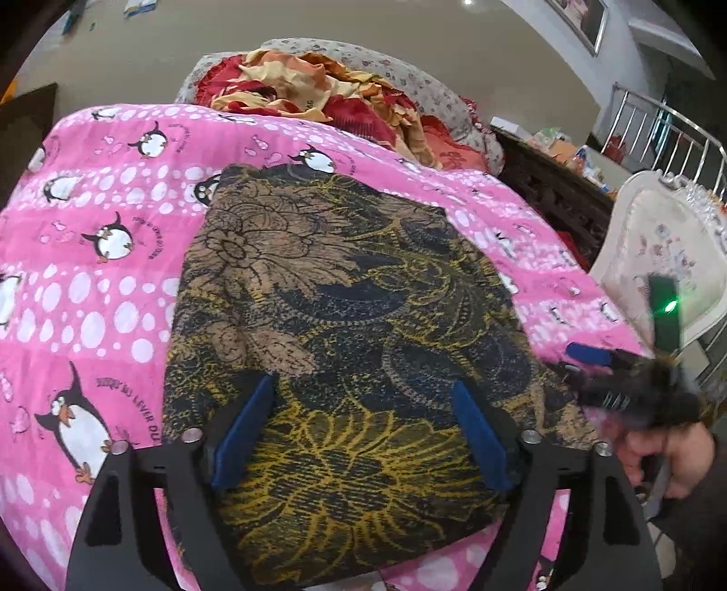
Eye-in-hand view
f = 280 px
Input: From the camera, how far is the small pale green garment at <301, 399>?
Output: small pale green garment not visible
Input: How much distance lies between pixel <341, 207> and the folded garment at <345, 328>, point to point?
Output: about 119 mm
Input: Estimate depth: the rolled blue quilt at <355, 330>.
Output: not found
